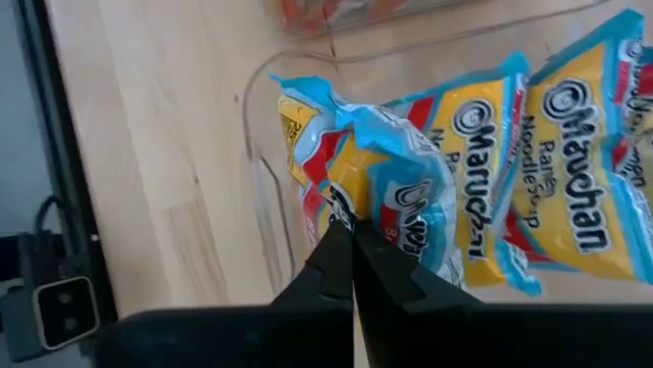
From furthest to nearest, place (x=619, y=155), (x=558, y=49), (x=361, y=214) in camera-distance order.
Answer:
(x=558, y=49), (x=619, y=155), (x=361, y=214)

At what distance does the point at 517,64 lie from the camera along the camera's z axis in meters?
0.18

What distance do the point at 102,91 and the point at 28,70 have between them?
0.235 feet

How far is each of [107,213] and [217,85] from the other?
0.14 m

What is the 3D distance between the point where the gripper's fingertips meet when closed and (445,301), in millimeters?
51

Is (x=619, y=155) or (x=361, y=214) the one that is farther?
(x=619, y=155)

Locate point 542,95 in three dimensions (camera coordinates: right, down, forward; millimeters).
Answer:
(118, -49, 178)

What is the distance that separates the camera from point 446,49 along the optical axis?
0.27 m

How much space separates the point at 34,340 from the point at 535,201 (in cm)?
32.2

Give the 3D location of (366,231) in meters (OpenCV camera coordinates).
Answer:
(0.012, 0.013, 0.095)

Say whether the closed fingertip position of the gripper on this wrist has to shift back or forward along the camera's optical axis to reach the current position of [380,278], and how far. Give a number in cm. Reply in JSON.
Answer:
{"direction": "back", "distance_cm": 3.9}

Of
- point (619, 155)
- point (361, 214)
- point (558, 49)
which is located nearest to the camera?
point (361, 214)

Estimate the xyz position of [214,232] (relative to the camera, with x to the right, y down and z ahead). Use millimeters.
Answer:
(-92, 39, 271)

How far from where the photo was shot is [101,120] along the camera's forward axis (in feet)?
0.94

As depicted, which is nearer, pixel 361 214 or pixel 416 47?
pixel 361 214

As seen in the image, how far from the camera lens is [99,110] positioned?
0.29 m

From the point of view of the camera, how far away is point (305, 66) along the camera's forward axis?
0.903 ft

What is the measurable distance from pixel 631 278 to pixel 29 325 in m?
0.35

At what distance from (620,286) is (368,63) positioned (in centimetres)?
25.8

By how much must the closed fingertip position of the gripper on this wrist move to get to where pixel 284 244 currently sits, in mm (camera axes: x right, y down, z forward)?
(-45, 29, 156)

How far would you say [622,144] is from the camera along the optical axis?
0.16 meters

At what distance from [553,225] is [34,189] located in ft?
1.27

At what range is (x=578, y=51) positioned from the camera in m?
0.17

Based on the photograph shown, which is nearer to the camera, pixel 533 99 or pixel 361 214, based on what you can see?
pixel 361 214

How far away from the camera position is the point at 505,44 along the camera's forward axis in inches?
10.48

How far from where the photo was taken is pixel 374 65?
0.27 metres

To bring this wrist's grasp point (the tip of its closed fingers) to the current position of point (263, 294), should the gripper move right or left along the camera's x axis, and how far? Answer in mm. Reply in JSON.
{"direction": "left", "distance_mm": 61}
